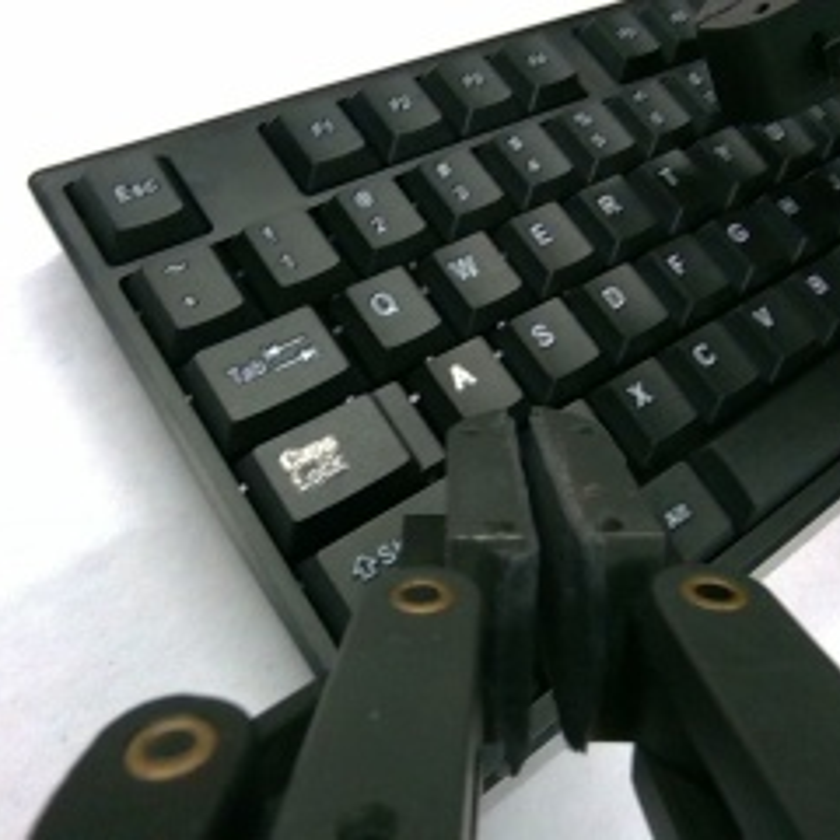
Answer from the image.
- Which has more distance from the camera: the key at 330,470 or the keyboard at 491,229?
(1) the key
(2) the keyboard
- (2)
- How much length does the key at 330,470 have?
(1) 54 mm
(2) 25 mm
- (2)
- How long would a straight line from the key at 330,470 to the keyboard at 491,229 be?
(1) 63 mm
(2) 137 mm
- (1)
